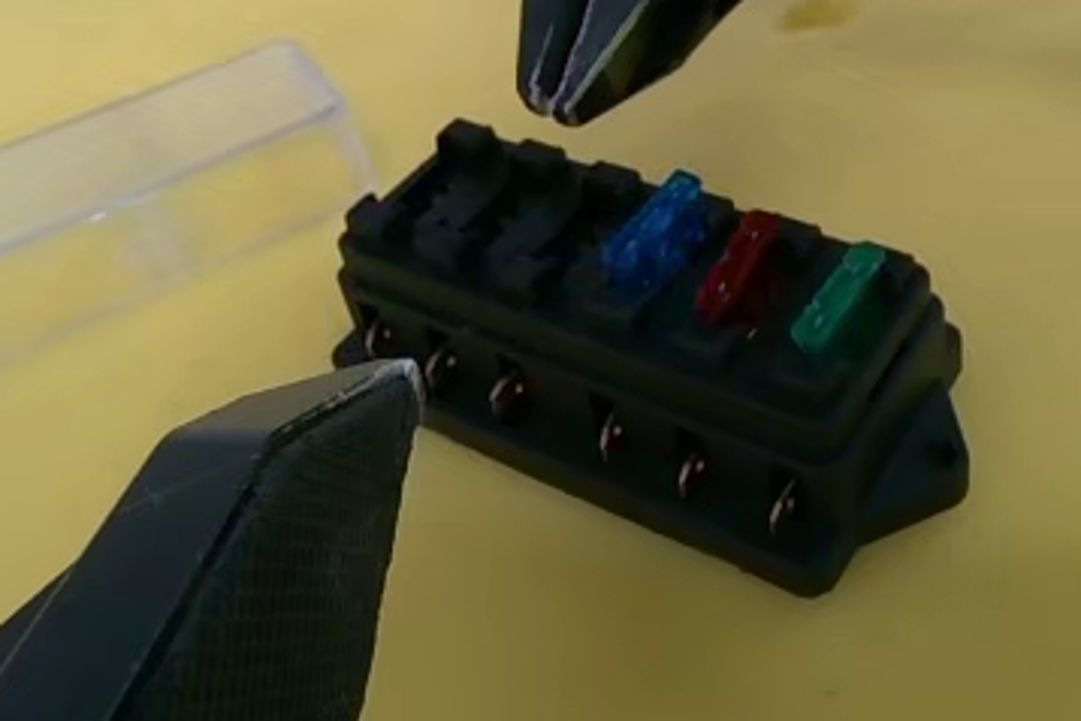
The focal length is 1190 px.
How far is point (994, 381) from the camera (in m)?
0.184
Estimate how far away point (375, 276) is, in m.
0.179
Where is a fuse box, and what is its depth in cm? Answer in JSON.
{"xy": [647, 351], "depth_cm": 15.6}
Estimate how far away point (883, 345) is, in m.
0.155
